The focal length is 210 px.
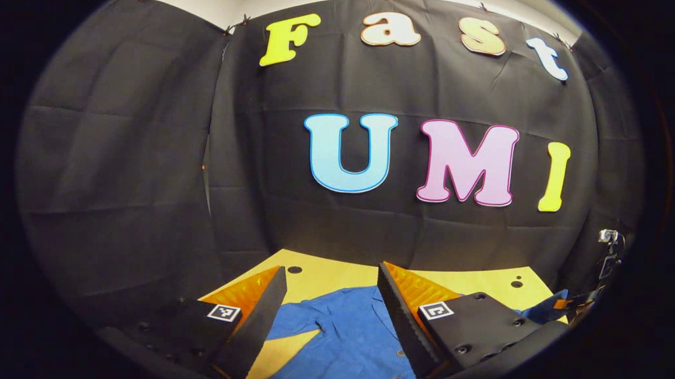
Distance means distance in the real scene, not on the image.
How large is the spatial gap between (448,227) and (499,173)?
28.5 centimetres

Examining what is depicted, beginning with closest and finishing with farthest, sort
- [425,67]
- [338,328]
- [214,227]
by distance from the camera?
[338,328] < [425,67] < [214,227]

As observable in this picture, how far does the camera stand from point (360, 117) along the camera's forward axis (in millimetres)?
674

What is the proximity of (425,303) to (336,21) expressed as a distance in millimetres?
982

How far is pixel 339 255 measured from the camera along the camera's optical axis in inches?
32.92

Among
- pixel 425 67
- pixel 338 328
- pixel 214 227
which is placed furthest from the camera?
pixel 214 227

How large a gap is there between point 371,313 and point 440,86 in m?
0.814

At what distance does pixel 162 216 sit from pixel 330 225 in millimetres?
699

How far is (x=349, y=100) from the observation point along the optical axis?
673mm

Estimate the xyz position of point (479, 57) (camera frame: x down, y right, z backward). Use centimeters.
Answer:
(-52.5, 51.7, -47.4)

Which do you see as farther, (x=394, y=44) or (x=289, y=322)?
(x=394, y=44)

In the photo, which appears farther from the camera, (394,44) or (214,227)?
(214,227)

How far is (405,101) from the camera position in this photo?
62.3 centimetres

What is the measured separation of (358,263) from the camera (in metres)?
0.801

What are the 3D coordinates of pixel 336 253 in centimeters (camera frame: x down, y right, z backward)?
(30.3, -0.3, -83.9)

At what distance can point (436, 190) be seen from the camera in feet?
2.140

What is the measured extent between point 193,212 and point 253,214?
0.920 feet

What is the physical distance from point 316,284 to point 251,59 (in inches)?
44.00

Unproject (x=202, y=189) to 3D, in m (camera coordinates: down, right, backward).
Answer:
(0.006, -0.600, -0.800)

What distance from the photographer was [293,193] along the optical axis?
2.710 ft

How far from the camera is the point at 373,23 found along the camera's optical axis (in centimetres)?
56.9

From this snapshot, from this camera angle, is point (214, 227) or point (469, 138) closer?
point (469, 138)

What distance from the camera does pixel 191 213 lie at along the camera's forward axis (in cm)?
74.9
